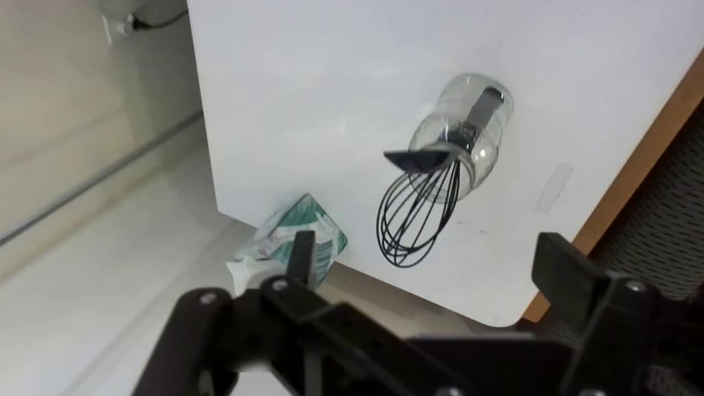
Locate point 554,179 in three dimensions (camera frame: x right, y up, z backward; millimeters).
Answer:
(257, 26, -513)

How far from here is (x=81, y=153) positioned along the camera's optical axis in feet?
3.294

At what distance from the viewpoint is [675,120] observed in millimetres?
453

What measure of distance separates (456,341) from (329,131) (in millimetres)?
550

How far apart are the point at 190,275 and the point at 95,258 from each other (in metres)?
0.230

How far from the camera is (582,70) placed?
43.4 centimetres

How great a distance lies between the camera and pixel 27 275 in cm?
91.3

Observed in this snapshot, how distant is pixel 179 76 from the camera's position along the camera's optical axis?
1209mm

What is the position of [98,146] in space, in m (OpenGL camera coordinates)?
(-0.655, 0.139, -1.042)

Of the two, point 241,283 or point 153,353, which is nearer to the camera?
point 153,353

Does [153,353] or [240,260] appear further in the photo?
[240,260]

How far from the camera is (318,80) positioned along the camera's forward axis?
22.87 inches

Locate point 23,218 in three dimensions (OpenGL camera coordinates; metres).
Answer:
(-0.745, -0.042, -0.914)

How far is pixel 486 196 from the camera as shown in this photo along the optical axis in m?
0.570

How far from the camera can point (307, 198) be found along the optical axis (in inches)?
27.83

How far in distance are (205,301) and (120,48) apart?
3.709ft

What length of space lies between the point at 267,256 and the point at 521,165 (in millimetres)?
392

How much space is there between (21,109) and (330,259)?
0.747 metres

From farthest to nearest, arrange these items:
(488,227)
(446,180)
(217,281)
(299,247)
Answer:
(217,281) → (488,227) → (446,180) → (299,247)

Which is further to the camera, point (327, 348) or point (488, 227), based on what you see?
point (488, 227)

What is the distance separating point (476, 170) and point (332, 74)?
0.283 m

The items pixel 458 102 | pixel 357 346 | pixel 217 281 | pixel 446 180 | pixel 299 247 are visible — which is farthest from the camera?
pixel 217 281

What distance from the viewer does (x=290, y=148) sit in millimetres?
677
